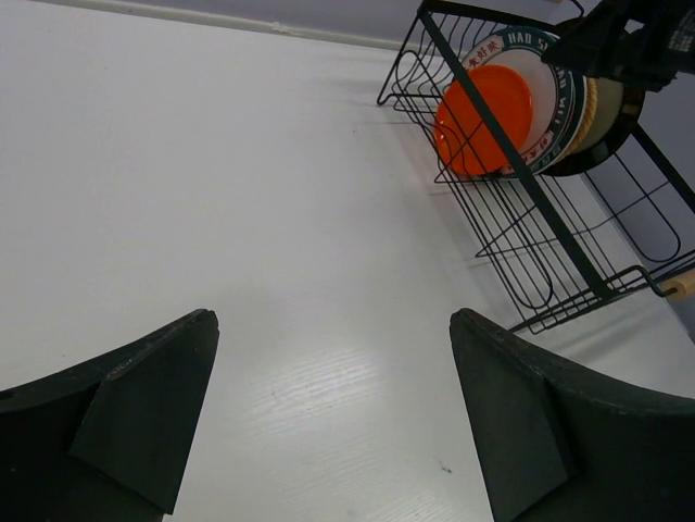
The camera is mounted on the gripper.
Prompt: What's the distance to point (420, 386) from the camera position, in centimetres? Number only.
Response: 43.6

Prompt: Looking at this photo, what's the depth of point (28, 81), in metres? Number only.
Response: 0.428

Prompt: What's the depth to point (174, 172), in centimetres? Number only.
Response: 44.0

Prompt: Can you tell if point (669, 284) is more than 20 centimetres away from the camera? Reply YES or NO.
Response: YES

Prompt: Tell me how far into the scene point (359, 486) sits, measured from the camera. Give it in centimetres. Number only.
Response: 36.6

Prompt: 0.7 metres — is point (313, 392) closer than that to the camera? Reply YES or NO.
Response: YES

